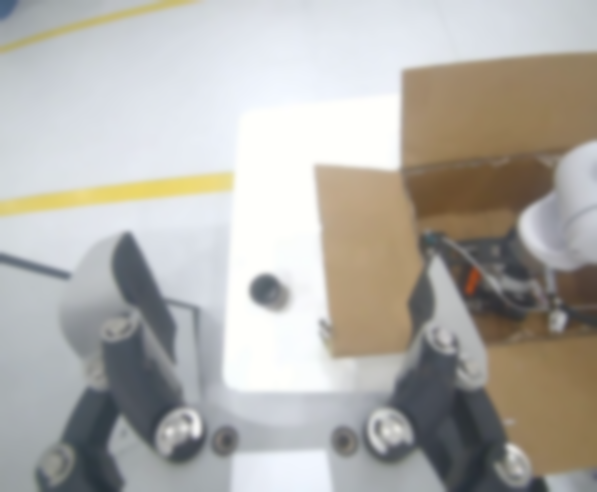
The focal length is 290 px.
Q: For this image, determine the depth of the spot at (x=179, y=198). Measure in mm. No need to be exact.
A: 1305 mm.
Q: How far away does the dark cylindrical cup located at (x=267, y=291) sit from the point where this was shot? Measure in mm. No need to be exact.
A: 445 mm.
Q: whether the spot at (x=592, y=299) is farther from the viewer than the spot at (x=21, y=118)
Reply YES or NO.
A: NO.
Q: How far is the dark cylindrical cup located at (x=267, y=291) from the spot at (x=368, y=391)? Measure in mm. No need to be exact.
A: 224 mm.
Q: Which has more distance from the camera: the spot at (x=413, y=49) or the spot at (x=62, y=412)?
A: The spot at (x=413, y=49).
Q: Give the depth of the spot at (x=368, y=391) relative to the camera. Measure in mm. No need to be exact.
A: 445 mm.
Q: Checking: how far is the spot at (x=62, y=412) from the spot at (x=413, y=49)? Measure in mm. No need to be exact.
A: 1961 mm.
